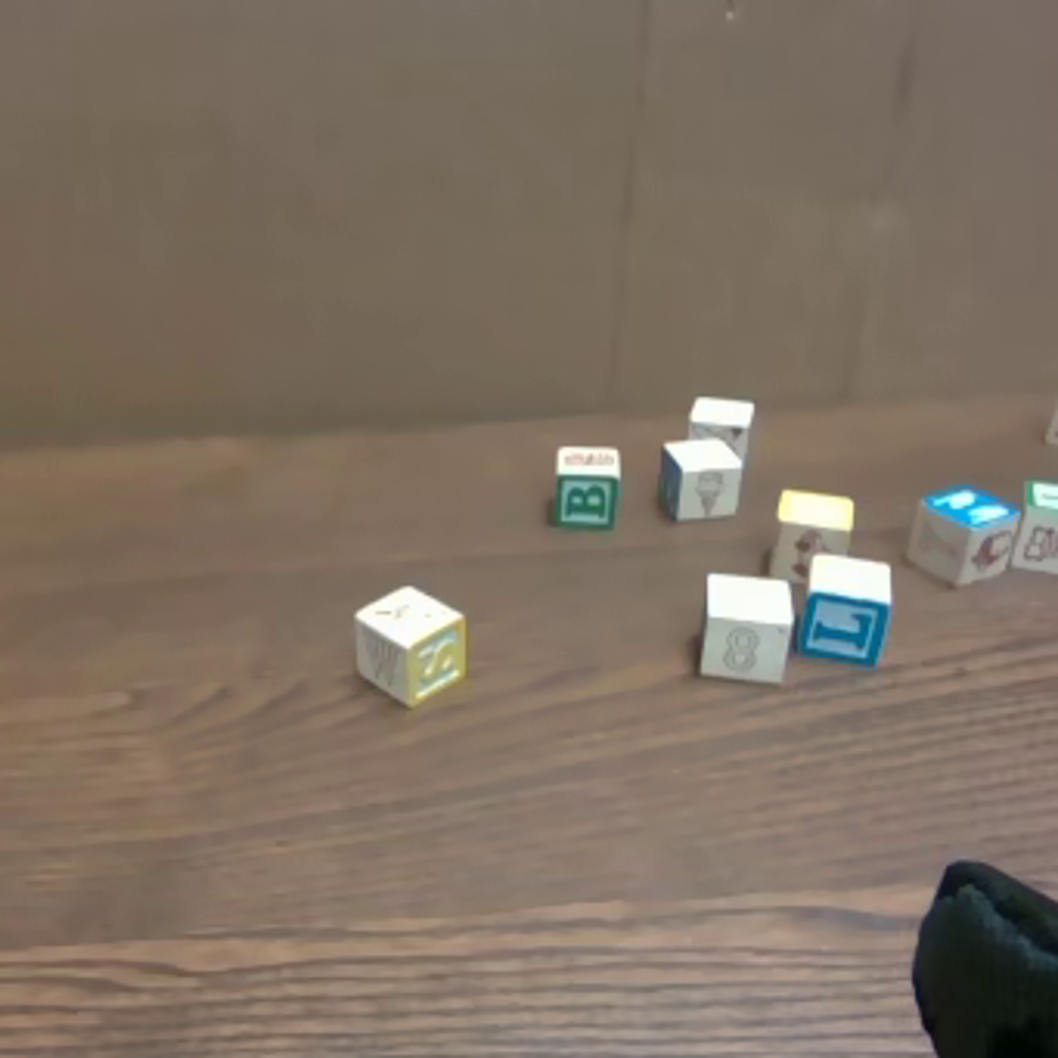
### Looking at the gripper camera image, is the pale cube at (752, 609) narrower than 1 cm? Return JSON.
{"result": false}

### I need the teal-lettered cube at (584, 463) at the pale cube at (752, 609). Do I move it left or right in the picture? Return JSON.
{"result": "right"}

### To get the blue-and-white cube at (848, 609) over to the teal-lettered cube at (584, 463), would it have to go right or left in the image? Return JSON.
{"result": "left"}

